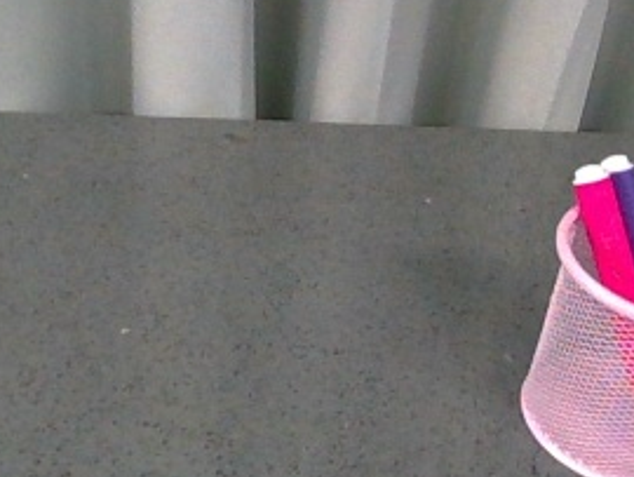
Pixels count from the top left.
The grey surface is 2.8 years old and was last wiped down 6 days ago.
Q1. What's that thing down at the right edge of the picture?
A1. It's a pink mesh pen holder with markers in it.

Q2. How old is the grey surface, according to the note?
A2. 2.8 years old

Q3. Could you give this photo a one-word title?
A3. Stationery

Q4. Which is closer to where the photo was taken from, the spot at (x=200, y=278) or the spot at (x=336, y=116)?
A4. The spot at (x=200, y=278).

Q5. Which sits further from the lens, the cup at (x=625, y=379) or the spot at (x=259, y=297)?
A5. The spot at (x=259, y=297).

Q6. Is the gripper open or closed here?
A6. No gripper is visible in this photo, so I can't tell whether it's open or closed.

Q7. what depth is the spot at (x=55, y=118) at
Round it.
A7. Around 65 cm.

